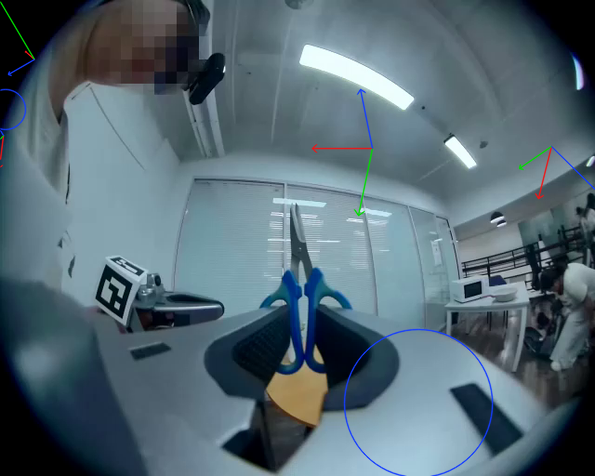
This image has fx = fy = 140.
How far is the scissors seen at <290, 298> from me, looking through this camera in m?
The distance between the lens and the scissors seen at <290, 298> is 0.1 meters.

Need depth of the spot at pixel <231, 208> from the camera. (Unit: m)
From the lens, the spot at pixel <231, 208> is about 1.4 meters away.

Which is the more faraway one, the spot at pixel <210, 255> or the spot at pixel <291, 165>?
Between the spot at pixel <291, 165> and the spot at pixel <210, 255>, the one that lies farther from the camera is the spot at pixel <291, 165>.

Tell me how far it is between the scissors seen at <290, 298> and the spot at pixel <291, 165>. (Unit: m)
The estimated distance from the spot at pixel <291, 165> to the scissors seen at <290, 298> is 1.9 meters.

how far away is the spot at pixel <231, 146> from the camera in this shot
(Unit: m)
From the lens, the spot at pixel <231, 146> is about 1.6 meters away.

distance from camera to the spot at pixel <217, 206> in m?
From where the picture was taken, the spot at pixel <217, 206> is about 1.3 meters away.

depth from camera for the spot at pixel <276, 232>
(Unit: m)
Measured from the camera, the spot at pixel <276, 232> is 1.4 meters away.

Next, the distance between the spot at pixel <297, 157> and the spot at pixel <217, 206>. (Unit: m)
As the crow flies, the spot at pixel <297, 157> to the spot at pixel <217, 206> is 1.2 meters.

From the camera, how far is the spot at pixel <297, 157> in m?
Seen from the camera, the spot at pixel <297, 157> lies at a depth of 1.8 meters.

